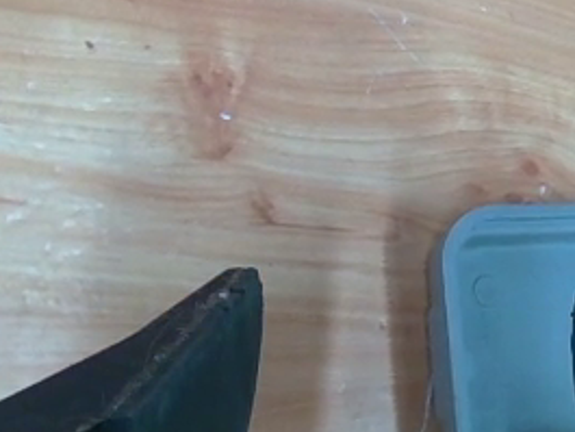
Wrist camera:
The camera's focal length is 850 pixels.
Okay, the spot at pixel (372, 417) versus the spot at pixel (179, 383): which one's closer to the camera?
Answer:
The spot at pixel (179, 383), by the look of it.
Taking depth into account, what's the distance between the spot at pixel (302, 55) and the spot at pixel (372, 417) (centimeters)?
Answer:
I'd say 9.9 centimetres.
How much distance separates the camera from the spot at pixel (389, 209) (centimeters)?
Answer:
23.0 centimetres from the camera.
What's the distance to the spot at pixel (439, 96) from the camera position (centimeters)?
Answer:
The spot at pixel (439, 96) sits about 23.8 centimetres away.
